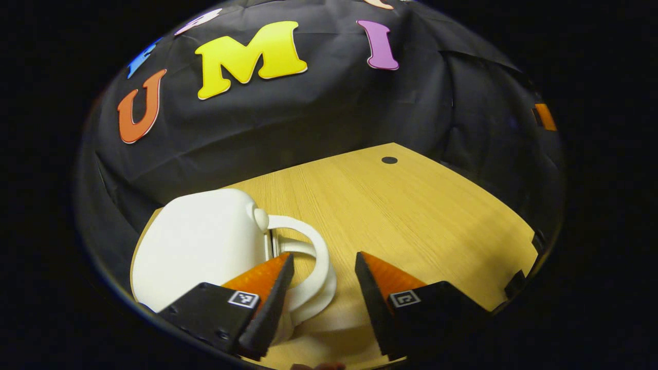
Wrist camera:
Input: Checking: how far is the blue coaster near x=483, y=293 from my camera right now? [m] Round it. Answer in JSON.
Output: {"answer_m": null}
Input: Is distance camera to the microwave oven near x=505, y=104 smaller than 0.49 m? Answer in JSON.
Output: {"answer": null}
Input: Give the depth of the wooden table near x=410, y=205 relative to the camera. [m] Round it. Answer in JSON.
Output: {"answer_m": 0.31}
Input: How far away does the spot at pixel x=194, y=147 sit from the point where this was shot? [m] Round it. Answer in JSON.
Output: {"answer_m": 0.36}
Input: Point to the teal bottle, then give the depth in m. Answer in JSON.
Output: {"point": null, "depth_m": null}
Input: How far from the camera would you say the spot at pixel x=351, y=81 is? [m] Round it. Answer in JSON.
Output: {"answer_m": 0.40}
